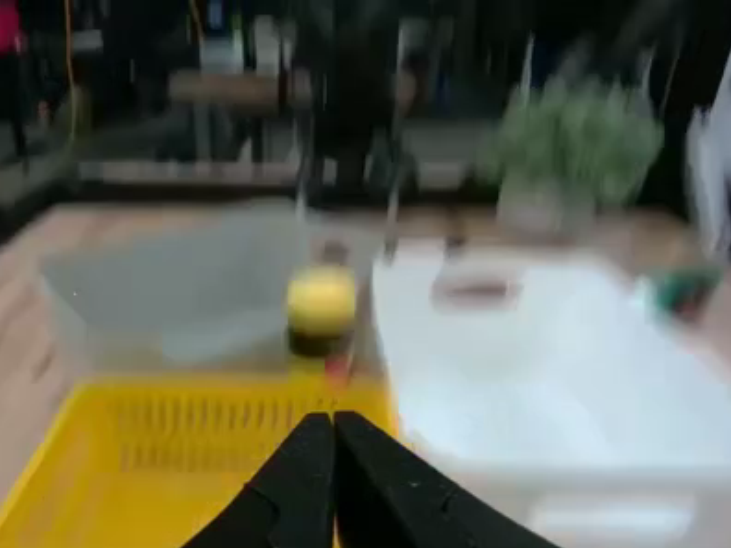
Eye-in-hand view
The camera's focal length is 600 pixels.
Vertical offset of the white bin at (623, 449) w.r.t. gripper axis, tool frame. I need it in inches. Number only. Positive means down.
4.4
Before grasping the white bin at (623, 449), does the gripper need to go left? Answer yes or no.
no
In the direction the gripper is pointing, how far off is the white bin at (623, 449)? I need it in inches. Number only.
7.3
